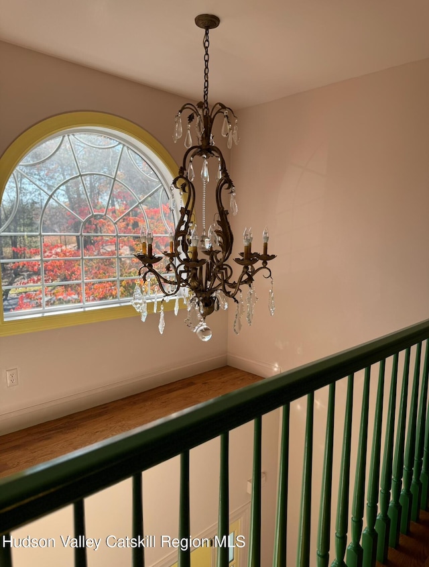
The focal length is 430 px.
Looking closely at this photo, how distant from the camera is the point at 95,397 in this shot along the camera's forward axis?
339cm

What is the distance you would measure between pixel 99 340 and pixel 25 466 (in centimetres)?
109

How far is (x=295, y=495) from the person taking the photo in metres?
3.69

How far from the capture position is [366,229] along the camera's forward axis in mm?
3293

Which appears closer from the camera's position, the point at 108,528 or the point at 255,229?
the point at 108,528

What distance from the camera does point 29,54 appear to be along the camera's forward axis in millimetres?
2814

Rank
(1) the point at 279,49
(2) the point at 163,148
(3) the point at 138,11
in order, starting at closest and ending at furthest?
(3) the point at 138,11, (1) the point at 279,49, (2) the point at 163,148

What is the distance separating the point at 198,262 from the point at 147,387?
76.1 inches

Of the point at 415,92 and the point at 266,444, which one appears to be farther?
the point at 266,444

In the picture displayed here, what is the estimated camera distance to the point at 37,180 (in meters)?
3.04

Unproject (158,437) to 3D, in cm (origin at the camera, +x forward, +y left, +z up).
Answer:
(68, 9, -24)

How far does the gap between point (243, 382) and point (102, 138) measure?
2.43 meters

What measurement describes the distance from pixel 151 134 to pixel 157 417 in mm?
2265

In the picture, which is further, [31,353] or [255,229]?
[255,229]

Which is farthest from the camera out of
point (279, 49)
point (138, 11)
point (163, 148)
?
point (163, 148)

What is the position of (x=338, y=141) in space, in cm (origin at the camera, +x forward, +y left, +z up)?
(339, -99, 112)

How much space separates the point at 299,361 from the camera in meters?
3.81

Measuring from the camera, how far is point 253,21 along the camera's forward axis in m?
2.35

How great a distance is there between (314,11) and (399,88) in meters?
1.11

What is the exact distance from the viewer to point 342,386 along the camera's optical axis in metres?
3.45

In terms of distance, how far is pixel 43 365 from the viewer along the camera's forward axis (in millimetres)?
3074

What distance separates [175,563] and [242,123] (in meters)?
3.70

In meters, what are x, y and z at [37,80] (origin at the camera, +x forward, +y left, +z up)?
(2.87, 1.19, 1.36)
